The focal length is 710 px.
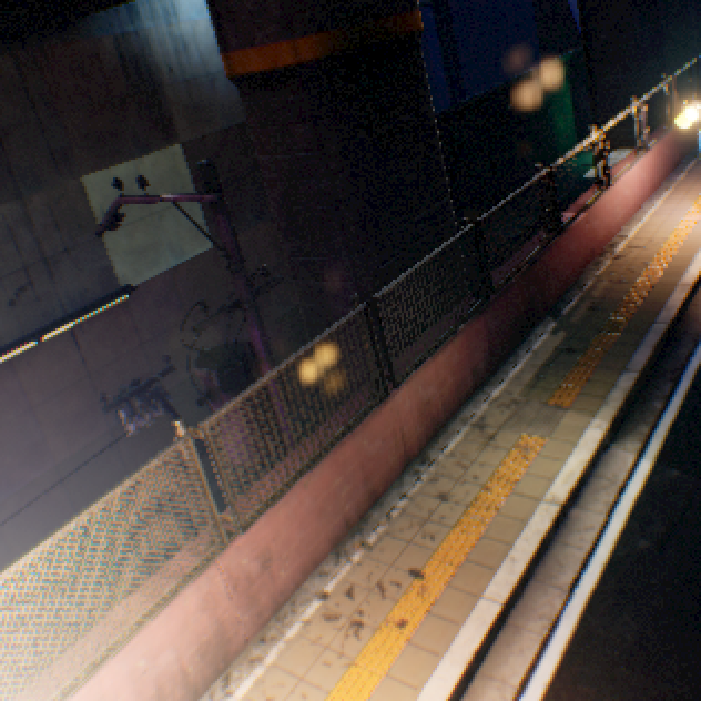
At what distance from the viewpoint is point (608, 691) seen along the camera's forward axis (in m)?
6.03

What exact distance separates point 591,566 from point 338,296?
5253 millimetres

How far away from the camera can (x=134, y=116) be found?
17752 mm

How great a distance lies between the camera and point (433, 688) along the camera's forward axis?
626 centimetres

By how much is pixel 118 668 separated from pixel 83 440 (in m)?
12.8

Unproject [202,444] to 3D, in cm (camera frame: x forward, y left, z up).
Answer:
(1203, 231, -140)

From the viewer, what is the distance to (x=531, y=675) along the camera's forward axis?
6.35 meters

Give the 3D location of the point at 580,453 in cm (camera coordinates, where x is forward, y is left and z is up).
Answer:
(829, -269, -114)

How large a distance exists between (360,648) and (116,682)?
2017 millimetres

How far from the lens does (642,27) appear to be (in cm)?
1875

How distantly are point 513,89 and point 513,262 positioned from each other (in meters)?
29.3

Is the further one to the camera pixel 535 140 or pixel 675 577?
pixel 535 140

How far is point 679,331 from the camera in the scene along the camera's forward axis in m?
10.4

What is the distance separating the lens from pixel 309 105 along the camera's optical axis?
930cm

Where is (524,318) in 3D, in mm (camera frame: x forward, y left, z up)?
(10936, -2752, 557)

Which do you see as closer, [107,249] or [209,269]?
[107,249]

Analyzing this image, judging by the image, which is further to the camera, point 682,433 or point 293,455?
point 682,433

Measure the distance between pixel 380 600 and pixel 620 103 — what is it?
17468 millimetres

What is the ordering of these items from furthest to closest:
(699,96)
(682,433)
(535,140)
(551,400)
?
(535,140) > (699,96) > (551,400) > (682,433)

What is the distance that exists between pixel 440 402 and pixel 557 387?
167 centimetres

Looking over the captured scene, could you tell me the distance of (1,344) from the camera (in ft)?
53.5

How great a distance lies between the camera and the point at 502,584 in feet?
22.9

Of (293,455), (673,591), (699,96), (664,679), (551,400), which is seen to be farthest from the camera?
(699,96)
